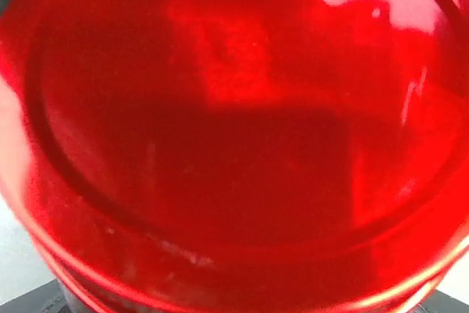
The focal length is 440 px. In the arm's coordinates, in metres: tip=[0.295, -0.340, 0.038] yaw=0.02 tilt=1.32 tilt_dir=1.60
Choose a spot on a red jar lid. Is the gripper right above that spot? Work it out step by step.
Red jar lid: pixel (254, 131)
Where the gripper would land: (236, 256)
Error right in the image ~ 0.009 m
Error up in the image ~ -0.017 m, ignoring height (the point only appears above the landing spot because of the viewpoint)
Image right, in the arm's axes = (cos(yaw), sin(yaw)) = (cos(0.02), sin(0.02)) = (1.000, 0.020)
Image up, in the arm's axes = (-sin(yaw), cos(yaw)) = (-0.020, 1.000)
Move = error right * image right + error up * image up = 0.009 * (1.000, 0.020) + (-0.017) * (-0.020, 1.000) = (0.009, -0.017) m
Target = tip + move = (0.295, -0.340) + (0.009, -0.017) = (0.304, -0.357) m
Distance to move = sqrt(0.009**2 + (-0.017)**2) = 0.019 m
Lined up (within 0.02 m)? 0.019 < 0.02, so yes
